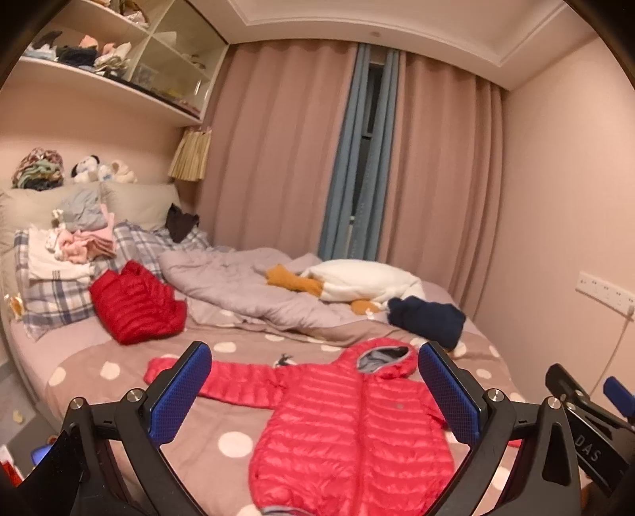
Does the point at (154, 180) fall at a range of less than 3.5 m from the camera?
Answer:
yes
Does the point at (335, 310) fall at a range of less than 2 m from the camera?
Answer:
yes
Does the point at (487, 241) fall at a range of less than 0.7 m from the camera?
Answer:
no
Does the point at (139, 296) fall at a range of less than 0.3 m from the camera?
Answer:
no
